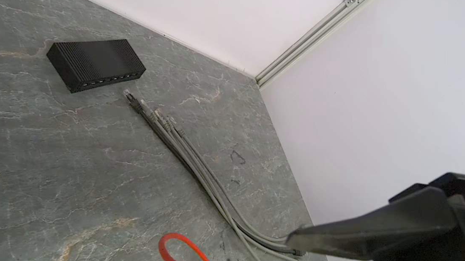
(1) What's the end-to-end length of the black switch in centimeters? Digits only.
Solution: 14
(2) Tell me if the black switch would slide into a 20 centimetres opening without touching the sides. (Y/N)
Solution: Y.
